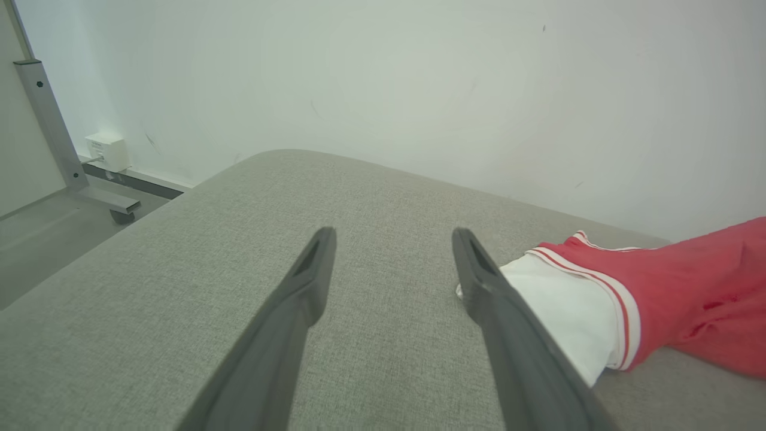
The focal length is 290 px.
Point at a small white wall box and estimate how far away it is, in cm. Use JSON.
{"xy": [108, 151], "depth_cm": 75.3}
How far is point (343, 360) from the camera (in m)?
0.191
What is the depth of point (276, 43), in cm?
57.4
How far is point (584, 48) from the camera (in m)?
0.477
